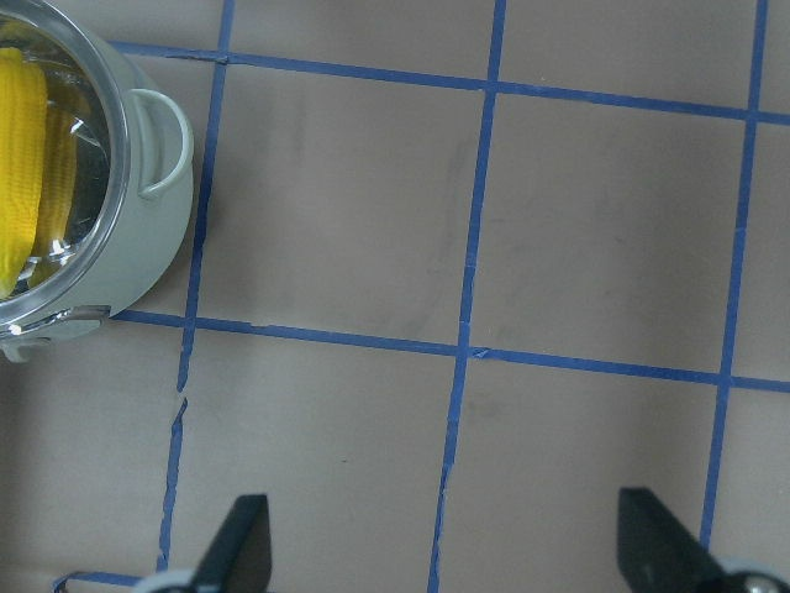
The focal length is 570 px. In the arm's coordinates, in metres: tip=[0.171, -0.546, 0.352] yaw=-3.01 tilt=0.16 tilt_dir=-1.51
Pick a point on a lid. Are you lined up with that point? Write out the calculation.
Lid: pixel (62, 182)
Going straight down, the gripper lands at: (411, 387)
Offset right in the picture ≈ -0.281 m
Offset up in the picture ≈ 0.175 m
Picture right, in the arm's axes = (cos(yaw), sin(yaw)) = (cos(-3.01), sin(-3.01)) = (-0.991, -0.131)
Picture up, in the arm's axes = (-sin(yaw), cos(yaw)) = (0.131, -0.991)
Move = offset right × picture right + offset up × picture up = -0.281 × (-0.991, -0.131) + 0.175 × (0.131, -0.991) = (0.301, -0.137) m
Target = tip + move = (0.171, -0.546) + (0.301, -0.137) = (0.472, -0.683) m
Distance to move = √(0.301² + (-0.137)²) = 0.331 m
Lined up (within 0.02 m)? 0.331 ≥ 0.02, so no
